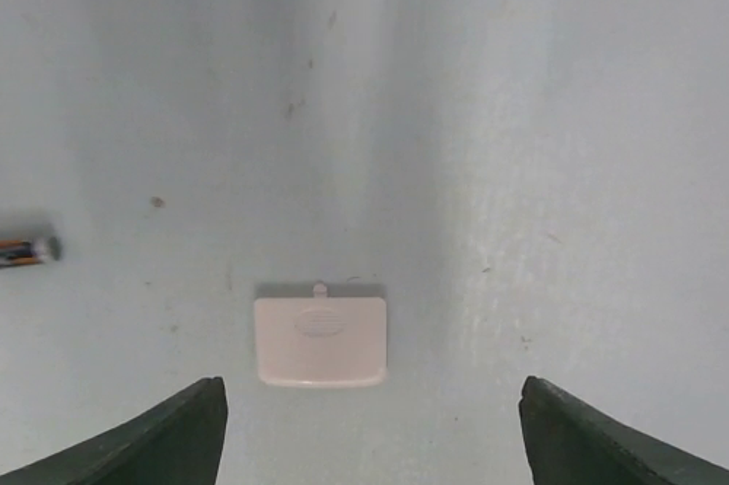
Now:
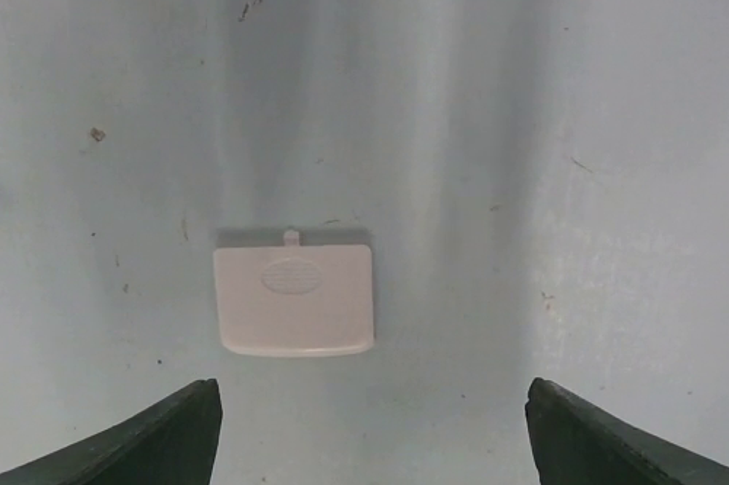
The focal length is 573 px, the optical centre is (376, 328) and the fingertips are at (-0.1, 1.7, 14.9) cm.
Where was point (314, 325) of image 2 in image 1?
[336, 362]
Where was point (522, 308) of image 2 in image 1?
[506, 348]
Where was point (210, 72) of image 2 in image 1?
[258, 156]
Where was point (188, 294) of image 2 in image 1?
[229, 335]
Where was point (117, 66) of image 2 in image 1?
[178, 148]
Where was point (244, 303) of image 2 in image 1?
[278, 343]
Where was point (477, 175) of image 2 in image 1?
[473, 244]
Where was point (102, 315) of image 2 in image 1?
[152, 351]
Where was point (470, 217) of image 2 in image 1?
[466, 277]
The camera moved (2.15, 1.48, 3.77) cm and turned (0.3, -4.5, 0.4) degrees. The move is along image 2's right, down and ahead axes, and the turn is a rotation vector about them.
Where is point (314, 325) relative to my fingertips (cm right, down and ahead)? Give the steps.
In image 1: (336, 362)
Lens distortion: small
Corrected for the turn = (336, 362) rotated by (-0.3, 4.5, -0.4) degrees = (381, 365)
Shift in x = 381 - 314 = 67 px
Pixels from centre = 381 - 376 = 5 px
Depth = (focal length · move right - pixels from centre · move ahead) / shift = (573 · 2.15 - 5 · 3.77) / 67 = (1231.95 - 18.85) / 67 = 1213.1 / 67 = 18.1 cm
Right of the camera = (x - centre x) · depth / focal length = (314 - 376) · 18.1 / 573 = -2.0 cm
Down from the camera = (y - centre y) · depth / focal length = (325 - 328) · 18.1 / 573 = -0.1 cm
From the fingertips = (right, down, depth) - fingertips = (-2.0, -0.1, 18.1) - (-0.1, 1.7, 14.9) = (-1.9, -1.8, 3.2) cm
Between the fingers? no
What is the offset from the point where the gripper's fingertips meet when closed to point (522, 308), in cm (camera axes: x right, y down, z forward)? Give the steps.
In image 1: (506, 348)
Lens distortion: small
Corrected for the turn = (506, 348) rotated by (-0.3, 4.5, -0.4) degrees = (554, 350)
Shift in y = 350 - 308 = 42 px
Pixels from centre = 350 - 328 = 22 px
Depth = (focal length · move down - pixels from centre · move ahead) / shift = (573 · 1.48 - 22 · 3.77) / 42 = (848.04 - 82.94) / 42 = 765.1 / 42 = 18.2 cm
Right of the camera = (x - centre x) · depth / focal length = (522 - 376) · 18.2 / 573 = 4.6 cm
Down from the camera = (y - centre y) · depth / focal length = (308 - 328) · 18.2 / 573 = -0.6 cm
From the fingertips = (right, down, depth) - fingertips = (4.6, -0.6, 18.2) - (-0.1, 1.7, 14.9) = (4.7, -2.3, 3.3) cm
Between the fingers? no
